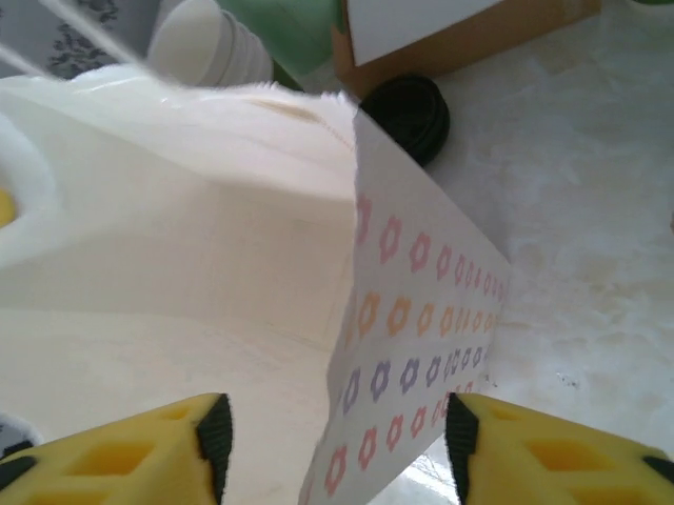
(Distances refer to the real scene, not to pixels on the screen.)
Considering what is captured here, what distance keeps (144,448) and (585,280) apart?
30.6cm

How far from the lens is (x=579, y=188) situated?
30.3 centimetres

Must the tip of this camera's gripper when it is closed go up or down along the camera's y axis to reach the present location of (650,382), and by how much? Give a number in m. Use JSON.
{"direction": "down", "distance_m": 0.046}

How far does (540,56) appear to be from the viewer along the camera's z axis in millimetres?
331

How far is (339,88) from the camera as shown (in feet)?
1.42

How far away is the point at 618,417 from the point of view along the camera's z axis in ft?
0.89

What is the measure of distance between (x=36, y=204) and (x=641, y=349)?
1.214 feet

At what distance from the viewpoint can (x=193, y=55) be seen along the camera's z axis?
1.056ft

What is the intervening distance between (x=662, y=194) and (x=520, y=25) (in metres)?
0.16

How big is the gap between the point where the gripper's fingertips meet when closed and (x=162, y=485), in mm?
43

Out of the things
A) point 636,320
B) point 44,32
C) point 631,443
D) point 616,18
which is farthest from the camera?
point 44,32

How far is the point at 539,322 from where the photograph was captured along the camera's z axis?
0.997ft

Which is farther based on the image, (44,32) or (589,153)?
(44,32)

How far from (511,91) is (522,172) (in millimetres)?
72

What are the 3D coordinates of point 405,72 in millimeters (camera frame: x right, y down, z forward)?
(61, -164, 366)

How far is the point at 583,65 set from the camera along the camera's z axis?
0.31 m

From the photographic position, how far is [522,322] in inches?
12.20

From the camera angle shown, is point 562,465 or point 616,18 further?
point 616,18

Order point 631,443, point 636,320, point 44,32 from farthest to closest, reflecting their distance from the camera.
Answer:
point 44,32
point 636,320
point 631,443

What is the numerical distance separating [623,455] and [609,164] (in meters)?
0.29

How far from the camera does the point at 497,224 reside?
33.0 centimetres

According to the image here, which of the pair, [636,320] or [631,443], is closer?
[631,443]

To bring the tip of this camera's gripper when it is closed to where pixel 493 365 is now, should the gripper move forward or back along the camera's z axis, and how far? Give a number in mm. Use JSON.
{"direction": "forward", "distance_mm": 223}

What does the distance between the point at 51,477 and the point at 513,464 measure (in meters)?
0.07

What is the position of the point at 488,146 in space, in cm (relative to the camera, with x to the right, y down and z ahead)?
(12.6, -9.2, 34.4)

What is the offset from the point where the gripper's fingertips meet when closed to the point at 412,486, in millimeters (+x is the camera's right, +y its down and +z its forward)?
(60, 152, 241)

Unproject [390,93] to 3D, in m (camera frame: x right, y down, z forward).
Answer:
(0.048, -0.148, 0.372)
